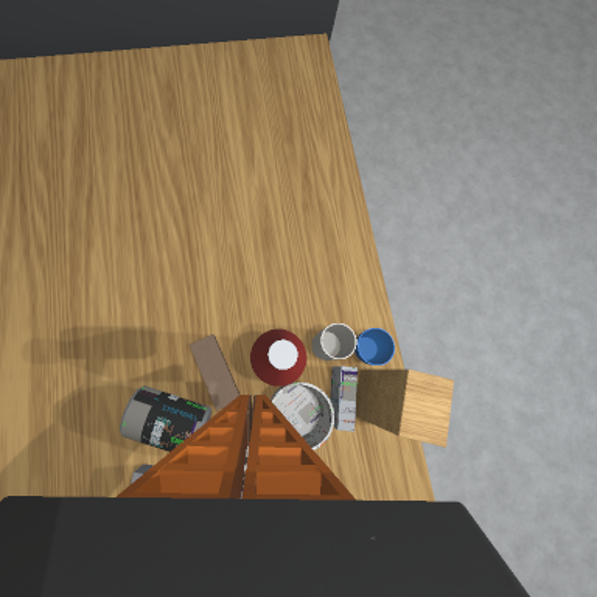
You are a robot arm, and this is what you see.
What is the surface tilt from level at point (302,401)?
0°.
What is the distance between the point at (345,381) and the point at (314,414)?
8.5 cm.
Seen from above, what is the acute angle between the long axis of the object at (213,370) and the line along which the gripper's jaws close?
65°.
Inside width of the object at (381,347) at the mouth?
5.5 cm.
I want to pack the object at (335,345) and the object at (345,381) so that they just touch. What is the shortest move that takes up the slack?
1.0 cm.
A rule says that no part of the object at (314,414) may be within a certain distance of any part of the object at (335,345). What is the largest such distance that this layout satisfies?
4.5 cm.
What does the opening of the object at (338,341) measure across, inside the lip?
4.8 cm.
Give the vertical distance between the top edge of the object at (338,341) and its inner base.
8.6 cm.
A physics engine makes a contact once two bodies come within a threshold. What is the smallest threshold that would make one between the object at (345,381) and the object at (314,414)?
1.0 cm.
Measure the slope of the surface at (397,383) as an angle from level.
90°.
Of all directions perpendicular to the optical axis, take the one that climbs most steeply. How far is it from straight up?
76°.
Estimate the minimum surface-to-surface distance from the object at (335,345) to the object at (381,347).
1.3 cm.
